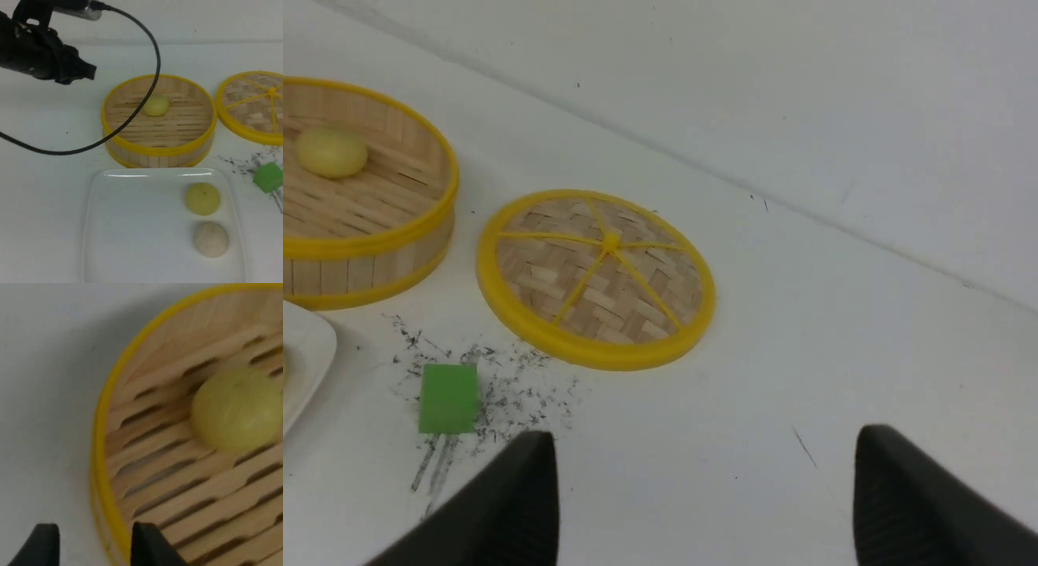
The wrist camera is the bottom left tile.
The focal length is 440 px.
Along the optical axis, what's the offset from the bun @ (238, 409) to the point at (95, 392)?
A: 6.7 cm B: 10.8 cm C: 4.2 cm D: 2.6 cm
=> A
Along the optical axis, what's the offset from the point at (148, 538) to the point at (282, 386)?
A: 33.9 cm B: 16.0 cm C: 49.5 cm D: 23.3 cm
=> D
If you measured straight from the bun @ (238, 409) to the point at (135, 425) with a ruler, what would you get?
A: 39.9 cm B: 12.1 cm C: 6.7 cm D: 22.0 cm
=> C
